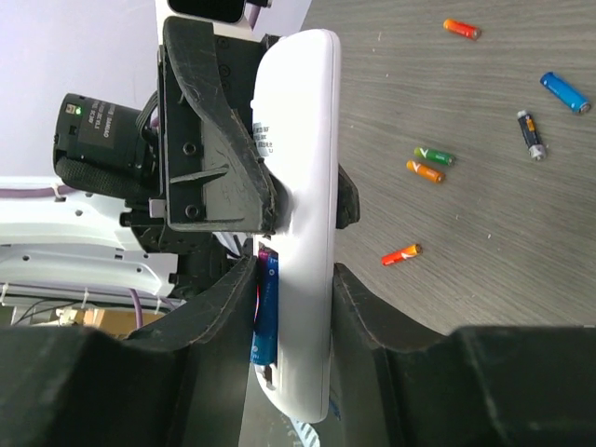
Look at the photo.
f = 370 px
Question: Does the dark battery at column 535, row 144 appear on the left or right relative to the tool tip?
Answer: Right

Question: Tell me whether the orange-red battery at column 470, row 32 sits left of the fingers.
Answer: No

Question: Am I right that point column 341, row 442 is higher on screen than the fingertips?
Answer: No

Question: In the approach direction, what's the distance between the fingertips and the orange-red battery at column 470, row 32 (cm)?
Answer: 26.8 cm

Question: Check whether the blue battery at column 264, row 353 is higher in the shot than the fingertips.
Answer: No

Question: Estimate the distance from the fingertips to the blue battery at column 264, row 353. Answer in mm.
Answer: 35 mm

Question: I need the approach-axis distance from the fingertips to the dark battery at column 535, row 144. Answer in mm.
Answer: 134 mm

